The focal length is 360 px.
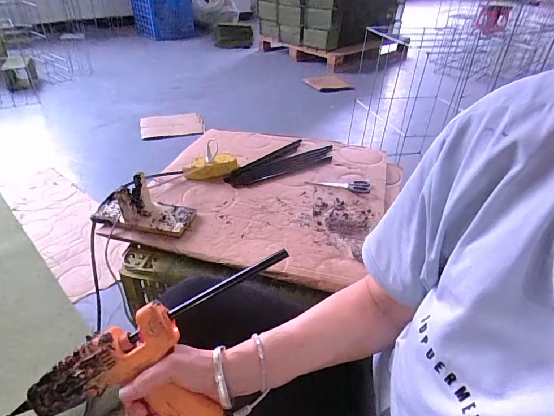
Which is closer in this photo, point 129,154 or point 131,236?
point 131,236

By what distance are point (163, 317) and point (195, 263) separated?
279 mm

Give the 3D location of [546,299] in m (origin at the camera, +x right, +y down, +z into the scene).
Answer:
(0.169, 0.057, 0.224)

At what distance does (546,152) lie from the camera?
22.4 cm

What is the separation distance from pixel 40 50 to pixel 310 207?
2.444 metres

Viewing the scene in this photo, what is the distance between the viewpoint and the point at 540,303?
22.8 centimetres

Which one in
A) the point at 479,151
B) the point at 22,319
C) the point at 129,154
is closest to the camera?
the point at 479,151

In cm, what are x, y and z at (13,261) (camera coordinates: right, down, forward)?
(-79.5, 16.1, 107.9)

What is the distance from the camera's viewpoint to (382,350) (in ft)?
1.424

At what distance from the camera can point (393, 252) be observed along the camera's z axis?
14.76 inches

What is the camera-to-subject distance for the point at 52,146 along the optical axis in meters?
1.748

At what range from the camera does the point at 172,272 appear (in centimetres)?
65.8

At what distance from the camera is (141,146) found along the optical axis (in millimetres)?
1822

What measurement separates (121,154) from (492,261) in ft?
6.089

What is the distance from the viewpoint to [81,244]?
1144mm

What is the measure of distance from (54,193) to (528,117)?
1512mm

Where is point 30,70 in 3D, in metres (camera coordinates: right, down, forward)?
(-1.548, -0.862, 2.250)

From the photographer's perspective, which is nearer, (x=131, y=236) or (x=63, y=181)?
(x=131, y=236)

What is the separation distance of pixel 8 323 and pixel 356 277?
35.10 inches

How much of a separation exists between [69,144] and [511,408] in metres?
1.981

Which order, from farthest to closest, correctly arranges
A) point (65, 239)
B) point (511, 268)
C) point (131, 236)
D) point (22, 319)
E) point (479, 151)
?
point (65, 239)
point (22, 319)
point (131, 236)
point (479, 151)
point (511, 268)

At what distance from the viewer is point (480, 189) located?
26.2 cm

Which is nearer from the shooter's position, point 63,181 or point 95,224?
point 95,224
